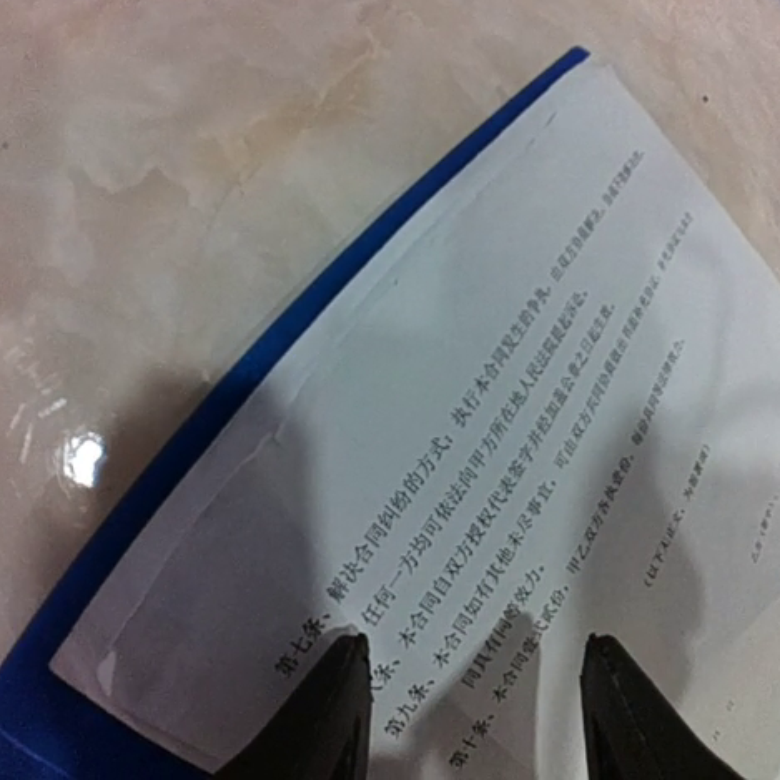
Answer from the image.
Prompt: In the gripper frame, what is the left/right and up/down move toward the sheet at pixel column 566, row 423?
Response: Right by 21 millimeters / up by 20 millimeters.

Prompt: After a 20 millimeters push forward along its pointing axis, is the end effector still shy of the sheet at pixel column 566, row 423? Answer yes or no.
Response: Yes.

